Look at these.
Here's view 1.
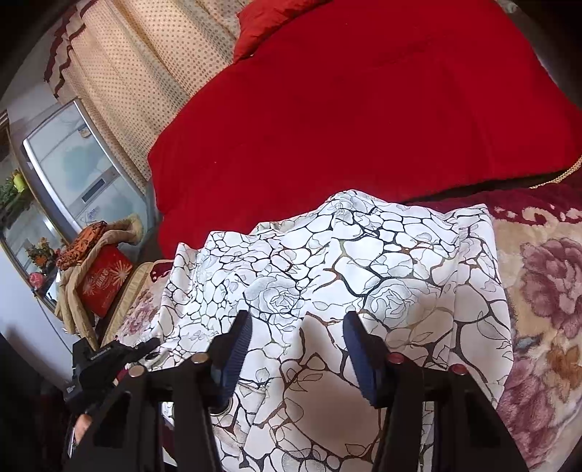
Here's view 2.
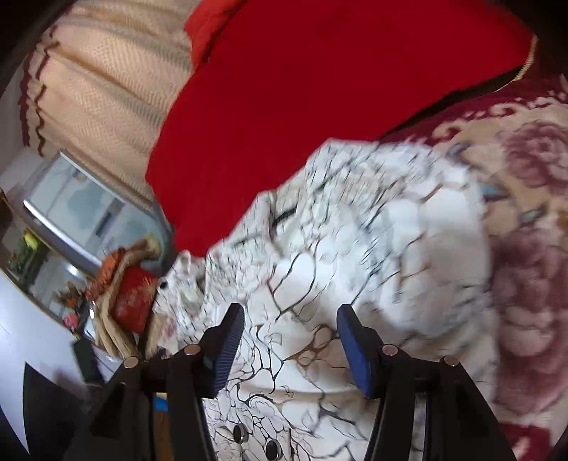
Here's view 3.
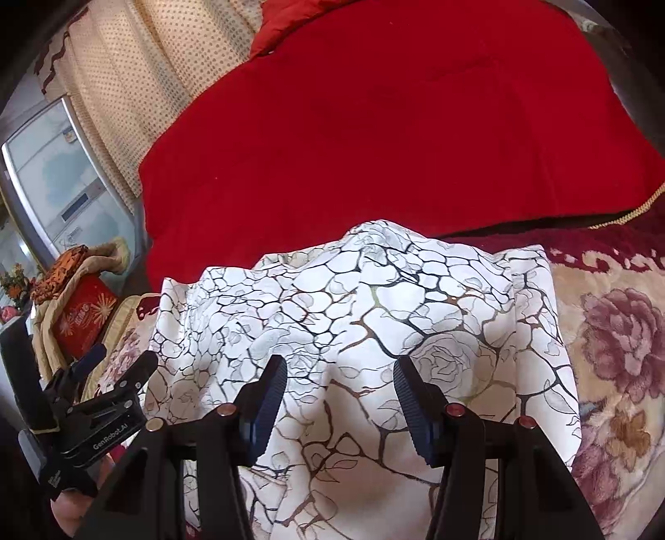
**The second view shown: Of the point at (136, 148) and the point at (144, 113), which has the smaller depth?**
point at (144, 113)

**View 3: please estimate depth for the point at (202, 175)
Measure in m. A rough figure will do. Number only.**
0.54

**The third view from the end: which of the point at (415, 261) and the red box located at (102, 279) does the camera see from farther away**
red box located at (102, 279)

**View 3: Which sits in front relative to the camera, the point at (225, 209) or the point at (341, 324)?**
point at (341, 324)

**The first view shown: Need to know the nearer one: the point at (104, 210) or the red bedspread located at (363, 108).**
red bedspread located at (363, 108)

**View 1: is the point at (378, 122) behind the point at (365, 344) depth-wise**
yep

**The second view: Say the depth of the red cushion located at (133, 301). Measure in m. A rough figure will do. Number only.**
0.82

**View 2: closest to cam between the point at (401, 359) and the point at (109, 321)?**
point at (401, 359)

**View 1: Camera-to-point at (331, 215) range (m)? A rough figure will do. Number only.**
0.25

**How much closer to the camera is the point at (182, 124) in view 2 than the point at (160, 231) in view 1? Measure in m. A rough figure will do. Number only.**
0.26

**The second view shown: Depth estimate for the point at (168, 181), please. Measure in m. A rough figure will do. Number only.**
0.77

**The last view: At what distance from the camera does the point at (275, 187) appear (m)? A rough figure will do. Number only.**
0.46

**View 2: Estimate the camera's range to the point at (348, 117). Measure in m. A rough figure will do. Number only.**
0.32

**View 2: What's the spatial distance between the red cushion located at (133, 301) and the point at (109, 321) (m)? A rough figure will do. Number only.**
0.17

